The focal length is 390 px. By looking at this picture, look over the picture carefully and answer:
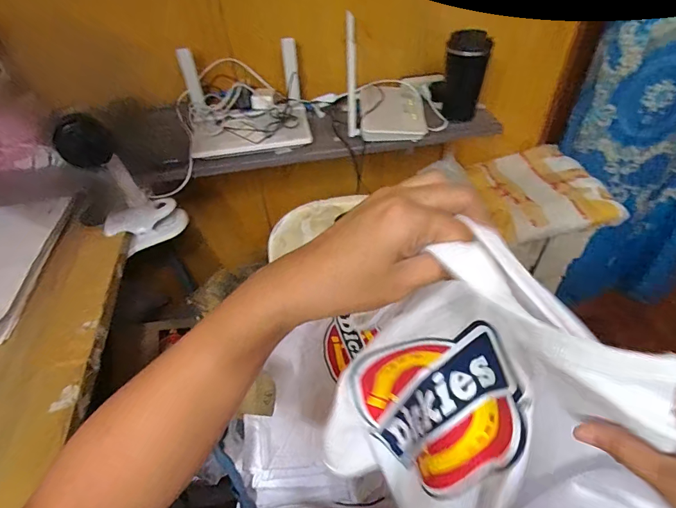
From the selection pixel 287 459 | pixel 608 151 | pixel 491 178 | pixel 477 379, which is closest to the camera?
pixel 477 379

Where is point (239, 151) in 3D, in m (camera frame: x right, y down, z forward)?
(-0.184, -0.192, 0.725)

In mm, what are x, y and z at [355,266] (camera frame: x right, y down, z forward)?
(9, 6, 190)

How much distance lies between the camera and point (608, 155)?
3.695 feet

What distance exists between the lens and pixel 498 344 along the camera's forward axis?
8.75 inches

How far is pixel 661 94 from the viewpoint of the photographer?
0.989m

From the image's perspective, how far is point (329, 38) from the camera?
899 millimetres

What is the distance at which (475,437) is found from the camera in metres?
0.284

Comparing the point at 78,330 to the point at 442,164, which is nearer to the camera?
the point at 78,330

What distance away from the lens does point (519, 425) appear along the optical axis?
24.5 centimetres

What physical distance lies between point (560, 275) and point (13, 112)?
1.362 m

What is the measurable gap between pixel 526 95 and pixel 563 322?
0.972 m

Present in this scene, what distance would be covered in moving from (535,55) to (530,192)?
321mm

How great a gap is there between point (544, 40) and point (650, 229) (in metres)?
0.962

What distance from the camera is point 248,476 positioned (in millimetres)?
678

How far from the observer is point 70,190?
742 mm

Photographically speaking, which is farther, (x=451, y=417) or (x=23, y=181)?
(x=23, y=181)

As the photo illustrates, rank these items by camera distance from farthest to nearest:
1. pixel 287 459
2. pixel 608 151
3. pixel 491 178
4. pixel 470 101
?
pixel 608 151, pixel 491 178, pixel 470 101, pixel 287 459

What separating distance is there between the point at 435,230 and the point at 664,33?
1.140 metres

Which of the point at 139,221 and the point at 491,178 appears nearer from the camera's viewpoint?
the point at 139,221

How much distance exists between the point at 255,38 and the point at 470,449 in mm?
857

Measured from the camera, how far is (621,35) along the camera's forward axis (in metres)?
0.929

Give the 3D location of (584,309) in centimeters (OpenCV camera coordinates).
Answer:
(104.7, 23.7, 164.8)
